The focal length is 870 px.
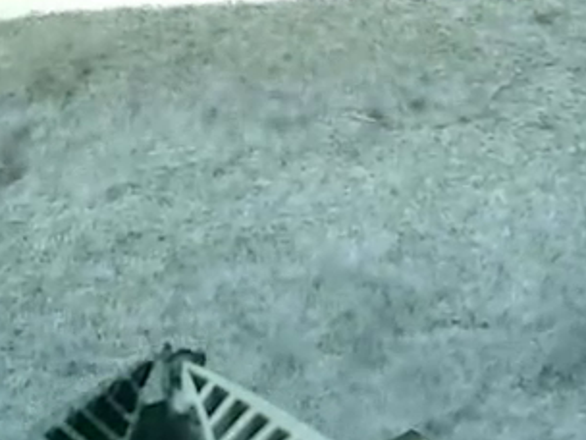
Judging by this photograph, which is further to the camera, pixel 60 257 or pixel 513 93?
pixel 513 93

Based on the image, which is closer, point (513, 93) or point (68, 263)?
point (68, 263)

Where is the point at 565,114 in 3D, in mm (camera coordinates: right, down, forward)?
(84, -33, 279)

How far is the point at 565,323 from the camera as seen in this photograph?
230 millimetres

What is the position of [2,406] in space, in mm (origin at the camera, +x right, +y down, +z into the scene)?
(-75, 48, 219)

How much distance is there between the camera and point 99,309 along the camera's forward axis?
0.237 meters

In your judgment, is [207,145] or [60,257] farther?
[207,145]

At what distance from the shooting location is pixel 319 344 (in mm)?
228

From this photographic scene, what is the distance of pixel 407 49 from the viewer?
11.96 inches

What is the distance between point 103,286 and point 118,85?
86 millimetres

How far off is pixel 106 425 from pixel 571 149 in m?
0.201

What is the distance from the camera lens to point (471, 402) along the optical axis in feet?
0.711

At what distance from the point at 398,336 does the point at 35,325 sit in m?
0.098

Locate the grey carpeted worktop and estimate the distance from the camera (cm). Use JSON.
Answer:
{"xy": [475, 199], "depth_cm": 25.9}

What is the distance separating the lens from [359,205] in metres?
0.259

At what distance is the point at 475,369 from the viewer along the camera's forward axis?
0.222 meters

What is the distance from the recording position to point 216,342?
230 millimetres

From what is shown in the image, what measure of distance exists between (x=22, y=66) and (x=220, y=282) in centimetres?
12.4
